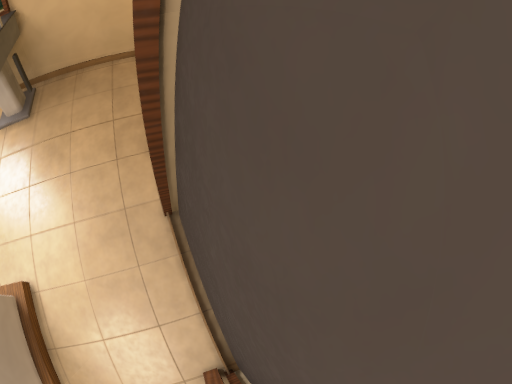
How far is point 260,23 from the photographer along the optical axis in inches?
6.31

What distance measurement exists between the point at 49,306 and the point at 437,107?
1.966 metres

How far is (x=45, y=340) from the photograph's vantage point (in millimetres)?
941

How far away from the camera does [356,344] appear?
151 mm

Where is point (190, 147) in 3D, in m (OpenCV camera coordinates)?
(-0.157, -0.107, 0.548)

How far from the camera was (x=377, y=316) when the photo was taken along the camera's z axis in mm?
127

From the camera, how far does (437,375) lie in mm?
80

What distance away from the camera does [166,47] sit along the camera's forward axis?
49.9cm

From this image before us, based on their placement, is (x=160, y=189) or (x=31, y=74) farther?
(x=31, y=74)

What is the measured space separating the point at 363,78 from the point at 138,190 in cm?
174.8

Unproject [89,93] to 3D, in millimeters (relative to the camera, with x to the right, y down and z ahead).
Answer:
(-1623, -960, 1784)

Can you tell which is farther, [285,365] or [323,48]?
[285,365]

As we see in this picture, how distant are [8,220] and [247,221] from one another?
2.133 m

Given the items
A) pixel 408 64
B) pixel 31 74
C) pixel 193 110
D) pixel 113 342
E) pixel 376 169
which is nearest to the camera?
pixel 408 64

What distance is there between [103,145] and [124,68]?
1.009 metres

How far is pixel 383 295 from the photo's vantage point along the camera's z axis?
120 millimetres

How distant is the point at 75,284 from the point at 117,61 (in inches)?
88.20

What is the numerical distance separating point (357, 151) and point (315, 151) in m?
0.036

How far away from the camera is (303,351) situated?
248 mm

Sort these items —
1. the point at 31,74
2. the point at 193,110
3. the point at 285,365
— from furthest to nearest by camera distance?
the point at 31,74
the point at 193,110
the point at 285,365

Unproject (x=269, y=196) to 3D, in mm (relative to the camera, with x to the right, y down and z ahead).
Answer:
(13, 4, 230)

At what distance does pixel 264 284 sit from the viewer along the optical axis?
312 millimetres

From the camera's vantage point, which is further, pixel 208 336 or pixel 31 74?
pixel 31 74
